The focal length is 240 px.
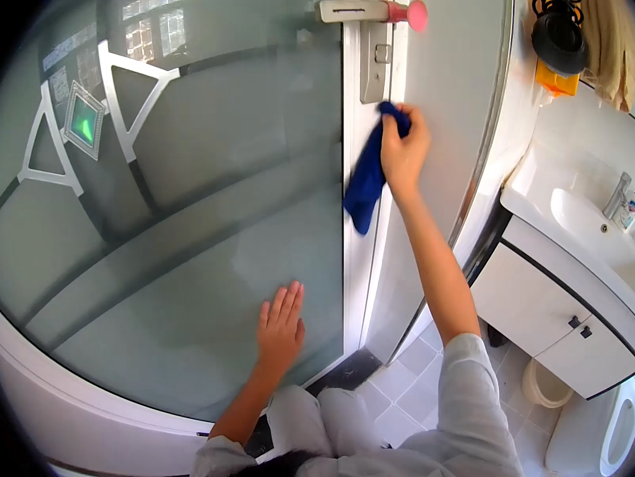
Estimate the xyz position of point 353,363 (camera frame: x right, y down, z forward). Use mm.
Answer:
(132, 491, 860)

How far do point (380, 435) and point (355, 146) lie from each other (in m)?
0.730

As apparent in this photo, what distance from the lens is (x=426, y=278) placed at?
0.957ft

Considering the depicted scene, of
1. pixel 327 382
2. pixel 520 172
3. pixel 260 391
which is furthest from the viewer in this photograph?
pixel 327 382

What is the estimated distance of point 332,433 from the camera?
508 millimetres

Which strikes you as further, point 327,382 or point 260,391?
point 327,382

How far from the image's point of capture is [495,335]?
79.4 cm

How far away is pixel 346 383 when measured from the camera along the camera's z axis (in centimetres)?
82.7

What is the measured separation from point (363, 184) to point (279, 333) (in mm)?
266

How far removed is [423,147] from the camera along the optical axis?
0.257 meters

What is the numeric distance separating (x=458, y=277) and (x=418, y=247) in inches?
2.58

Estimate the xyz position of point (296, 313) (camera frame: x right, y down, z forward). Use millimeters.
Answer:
(-36, 124, 393)

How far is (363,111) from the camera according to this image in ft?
0.864

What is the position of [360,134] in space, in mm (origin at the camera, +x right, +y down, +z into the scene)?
(52, -131, 282)

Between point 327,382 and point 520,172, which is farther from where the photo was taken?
point 327,382

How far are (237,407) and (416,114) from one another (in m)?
0.509

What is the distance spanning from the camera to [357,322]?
682 mm

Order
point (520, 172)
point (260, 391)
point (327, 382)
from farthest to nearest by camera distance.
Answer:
point (327, 382)
point (520, 172)
point (260, 391)

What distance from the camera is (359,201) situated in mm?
304

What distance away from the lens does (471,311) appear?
26.4cm

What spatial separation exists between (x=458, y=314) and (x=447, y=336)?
38 mm

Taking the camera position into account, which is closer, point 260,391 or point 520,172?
point 260,391

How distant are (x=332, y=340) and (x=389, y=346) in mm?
316
